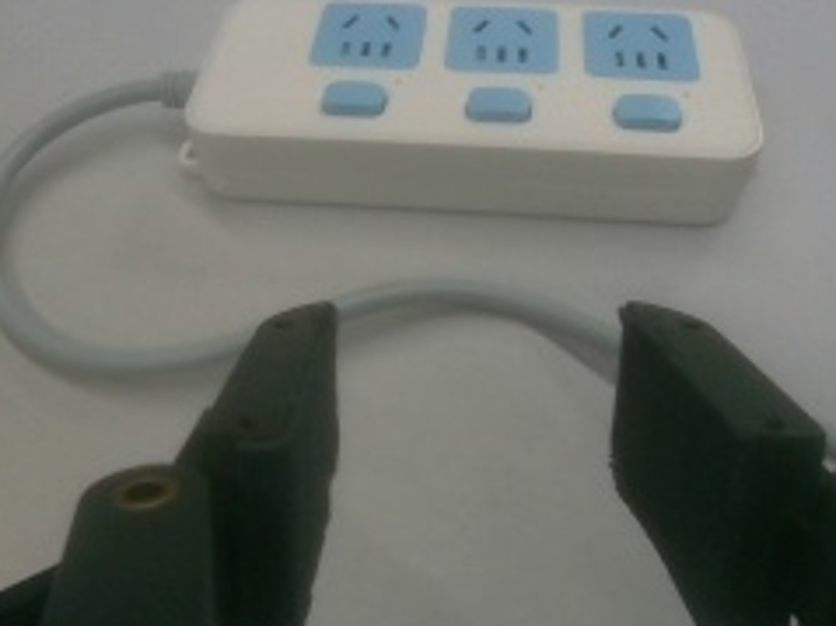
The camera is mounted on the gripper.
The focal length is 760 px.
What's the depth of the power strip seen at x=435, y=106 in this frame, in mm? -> 221 mm
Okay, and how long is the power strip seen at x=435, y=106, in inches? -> 6.5 in
